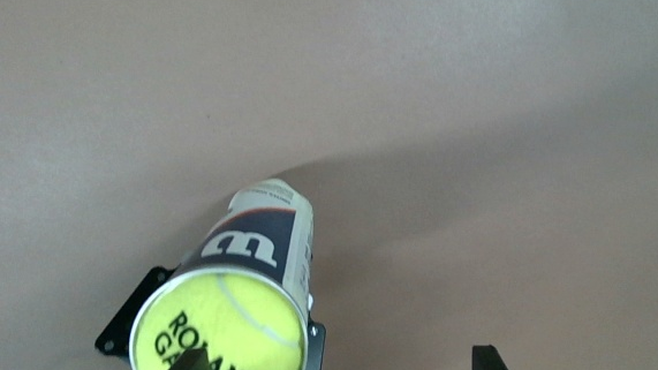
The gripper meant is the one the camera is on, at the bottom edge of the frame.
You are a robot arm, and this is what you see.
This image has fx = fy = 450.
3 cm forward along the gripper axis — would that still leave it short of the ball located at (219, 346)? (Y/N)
N
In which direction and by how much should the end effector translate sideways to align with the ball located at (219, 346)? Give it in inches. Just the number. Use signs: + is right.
-2.0
